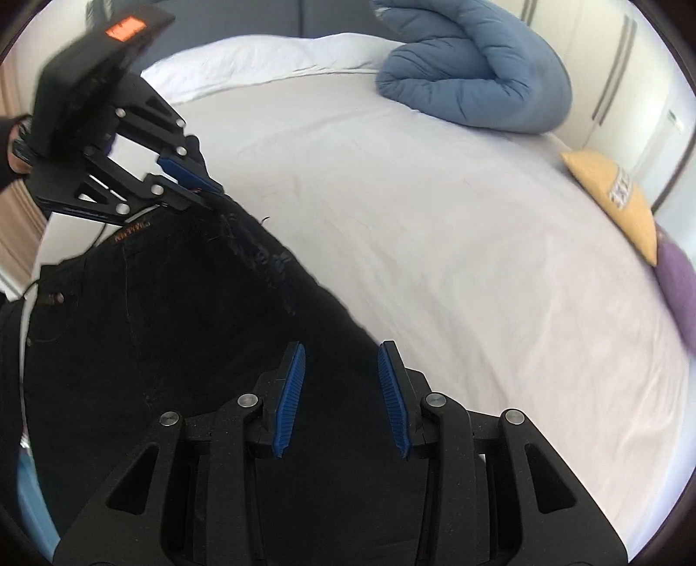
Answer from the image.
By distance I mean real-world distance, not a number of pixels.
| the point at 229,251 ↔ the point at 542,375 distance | 33.8 cm. |
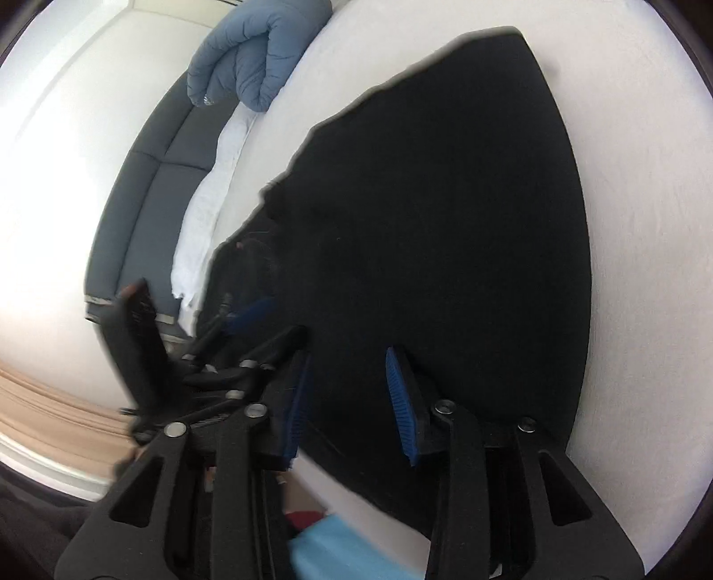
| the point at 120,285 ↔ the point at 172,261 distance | 33.6 cm. |
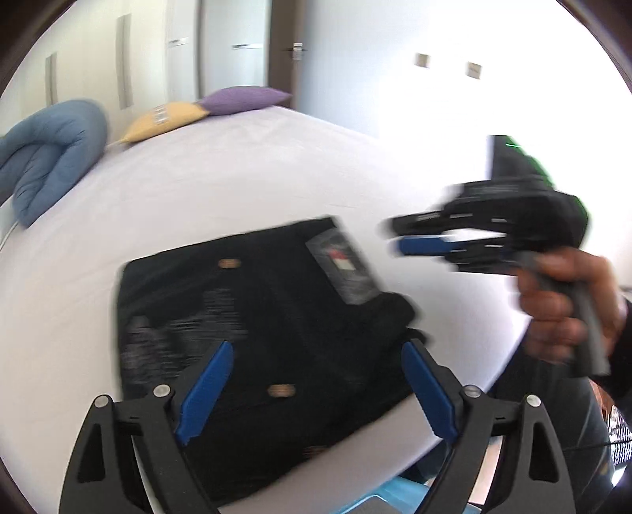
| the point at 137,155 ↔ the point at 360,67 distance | 151.9 cm. |
